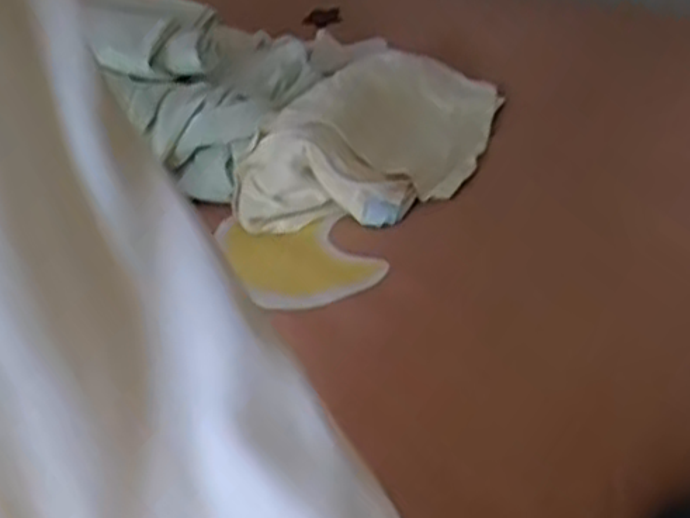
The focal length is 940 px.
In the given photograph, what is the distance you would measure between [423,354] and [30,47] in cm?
33.0

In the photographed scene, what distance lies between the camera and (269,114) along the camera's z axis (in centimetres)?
72.3

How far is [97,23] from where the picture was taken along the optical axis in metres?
0.750

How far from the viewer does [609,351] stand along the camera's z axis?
93.4 cm

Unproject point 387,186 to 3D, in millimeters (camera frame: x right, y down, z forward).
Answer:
(31, -53, 687)

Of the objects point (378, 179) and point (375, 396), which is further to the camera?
point (378, 179)

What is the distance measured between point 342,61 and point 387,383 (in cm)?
45.0

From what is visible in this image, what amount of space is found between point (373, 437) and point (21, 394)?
0.853 ft

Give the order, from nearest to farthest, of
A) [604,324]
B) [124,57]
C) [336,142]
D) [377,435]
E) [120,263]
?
[120,263], [377,435], [336,142], [124,57], [604,324]

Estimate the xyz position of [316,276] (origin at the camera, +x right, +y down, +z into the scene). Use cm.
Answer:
(-1.9, 1.2, 64.9)

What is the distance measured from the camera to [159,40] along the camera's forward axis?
767 millimetres

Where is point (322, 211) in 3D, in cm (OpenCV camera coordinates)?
(-1.7, -3.5, 69.9)

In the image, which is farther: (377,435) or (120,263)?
(377,435)

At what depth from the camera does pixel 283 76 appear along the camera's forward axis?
0.785 m

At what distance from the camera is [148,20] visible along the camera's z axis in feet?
2.620

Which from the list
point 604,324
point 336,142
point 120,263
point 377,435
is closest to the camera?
point 120,263

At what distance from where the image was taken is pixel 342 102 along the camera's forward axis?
2.339 feet

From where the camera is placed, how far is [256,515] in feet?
1.104

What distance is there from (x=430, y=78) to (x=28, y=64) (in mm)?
557

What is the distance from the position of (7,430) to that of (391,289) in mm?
340

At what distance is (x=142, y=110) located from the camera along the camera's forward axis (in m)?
0.744

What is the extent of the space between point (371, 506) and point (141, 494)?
8.3 cm
